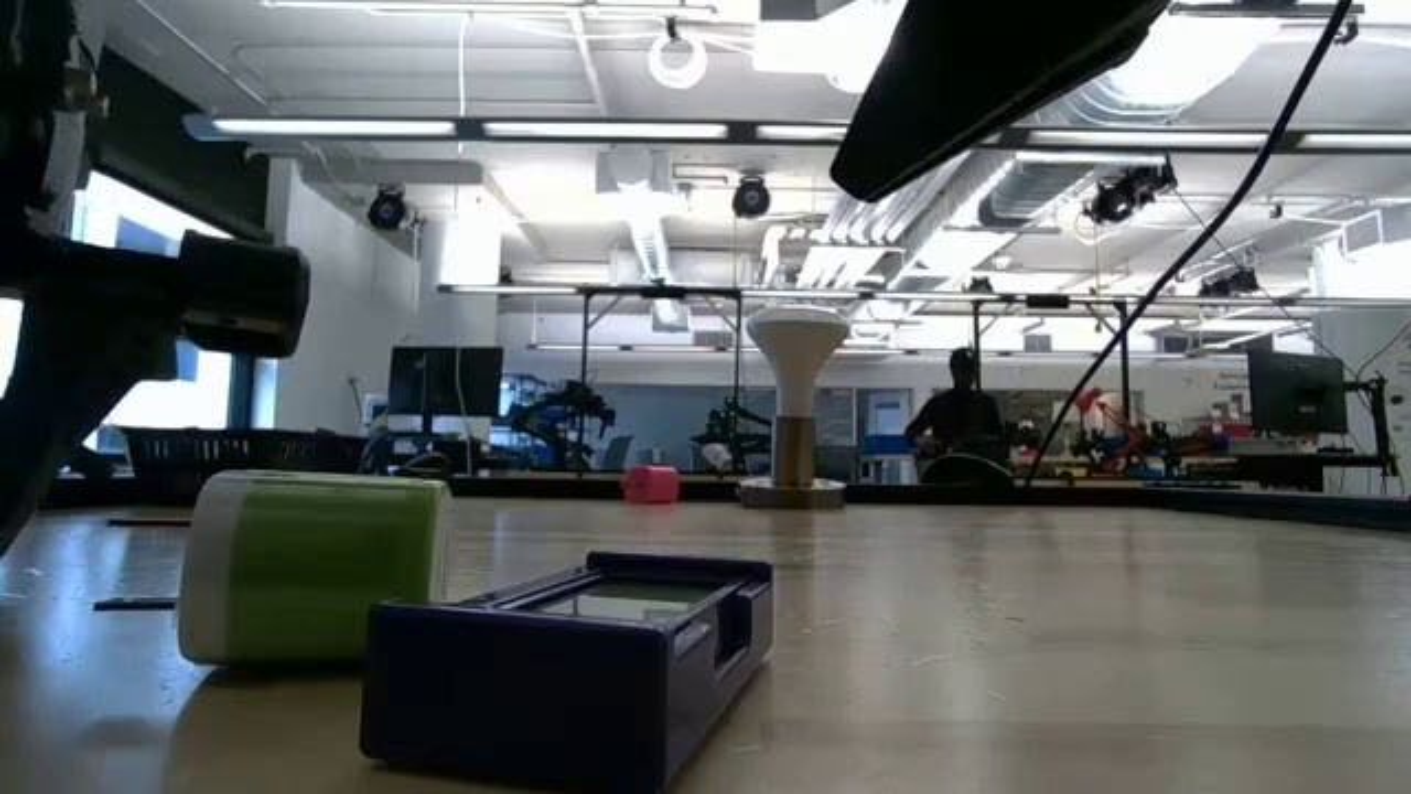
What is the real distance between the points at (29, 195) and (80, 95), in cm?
4.2
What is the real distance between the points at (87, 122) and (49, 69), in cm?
1.7
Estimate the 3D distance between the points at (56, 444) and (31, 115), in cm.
8.4
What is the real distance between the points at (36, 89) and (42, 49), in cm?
0.8
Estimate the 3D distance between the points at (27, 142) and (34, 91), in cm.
3.9
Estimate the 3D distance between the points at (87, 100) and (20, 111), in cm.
1.3
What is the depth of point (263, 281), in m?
0.202
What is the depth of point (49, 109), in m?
0.160
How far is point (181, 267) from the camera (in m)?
0.192
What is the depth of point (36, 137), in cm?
18.3
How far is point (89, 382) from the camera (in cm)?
20.8
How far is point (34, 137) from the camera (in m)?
0.183
